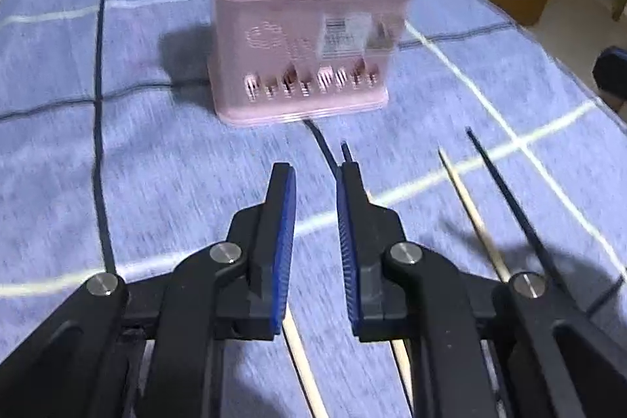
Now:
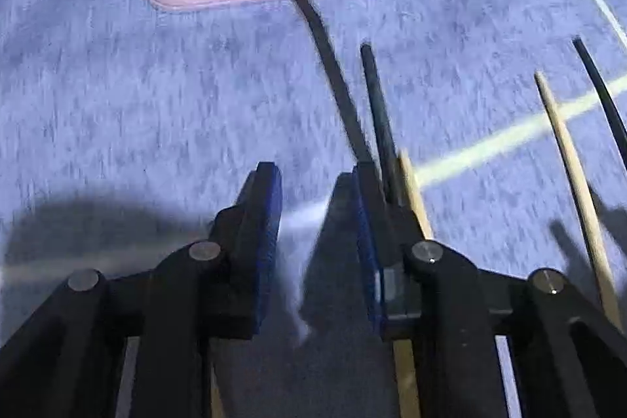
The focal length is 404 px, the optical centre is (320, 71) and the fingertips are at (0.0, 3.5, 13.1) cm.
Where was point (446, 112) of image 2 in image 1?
[387, 171]
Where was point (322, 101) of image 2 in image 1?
[324, 169]
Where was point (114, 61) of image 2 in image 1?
[212, 151]
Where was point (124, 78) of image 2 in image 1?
[219, 159]
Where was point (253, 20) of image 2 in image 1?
[283, 131]
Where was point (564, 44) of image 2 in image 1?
[459, 133]
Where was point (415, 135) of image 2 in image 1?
[372, 183]
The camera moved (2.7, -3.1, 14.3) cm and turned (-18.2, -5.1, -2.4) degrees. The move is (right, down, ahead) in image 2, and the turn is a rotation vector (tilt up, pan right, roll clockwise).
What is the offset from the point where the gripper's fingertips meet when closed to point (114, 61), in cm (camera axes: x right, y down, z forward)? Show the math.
Same point in image 1: (212, 151)
Lens distortion: too large to triangulate
Estimated depth ≈ 14.2 cm
Right of the camera ≈ -8.0 cm
Down from the camera ≈ -0.4 cm
From the fingertips = (right, down, depth) - fingertips = (-8.0, -0.4, 14.2) - (0.0, 3.5, 13.1) = (-8.0, -3.9, 1.1) cm
If I closed now, would that point be between the fingertips? no
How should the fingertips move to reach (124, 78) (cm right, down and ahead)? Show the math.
Same point in image 1: (219, 159)
Lens distortion: too large to triangulate
Estimated depth ≈ 13.9 cm
Right of the camera ≈ -7.3 cm
Down from the camera ≈ 0.3 cm
From the fingertips = (right, down, depth) - fingertips = (-7.3, 0.3, 13.9) - (0.0, 3.5, 13.1) = (-7.3, -3.2, 0.8) cm
If I closed now, would that point be between the fingertips? no
